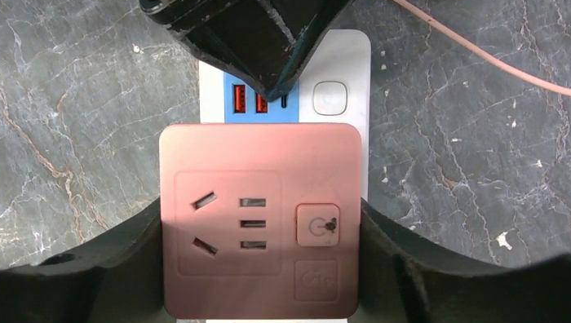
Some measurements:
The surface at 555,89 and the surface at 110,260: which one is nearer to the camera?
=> The surface at 110,260 is closest.
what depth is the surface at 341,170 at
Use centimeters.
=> About 10.0 centimeters.
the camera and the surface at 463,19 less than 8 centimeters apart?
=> No
